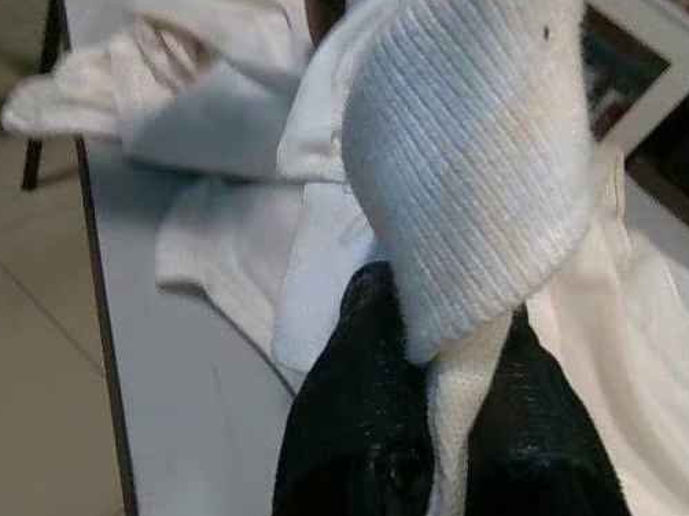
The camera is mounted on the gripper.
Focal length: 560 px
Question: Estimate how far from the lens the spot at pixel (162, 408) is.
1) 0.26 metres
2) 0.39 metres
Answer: 1)

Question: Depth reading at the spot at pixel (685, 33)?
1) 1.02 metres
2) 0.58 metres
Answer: 1)

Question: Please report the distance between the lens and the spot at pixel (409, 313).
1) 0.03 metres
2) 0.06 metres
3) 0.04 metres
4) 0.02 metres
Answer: 2)

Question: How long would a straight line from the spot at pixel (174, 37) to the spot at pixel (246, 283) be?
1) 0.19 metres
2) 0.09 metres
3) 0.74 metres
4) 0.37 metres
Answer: 1)

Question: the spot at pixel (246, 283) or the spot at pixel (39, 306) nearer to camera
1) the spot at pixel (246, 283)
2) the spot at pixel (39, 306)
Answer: 1)

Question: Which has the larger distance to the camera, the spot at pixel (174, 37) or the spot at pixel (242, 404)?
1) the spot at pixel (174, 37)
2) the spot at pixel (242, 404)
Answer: 1)

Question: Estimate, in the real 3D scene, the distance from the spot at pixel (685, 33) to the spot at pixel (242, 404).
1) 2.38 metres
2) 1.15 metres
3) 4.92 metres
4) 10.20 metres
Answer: 2)

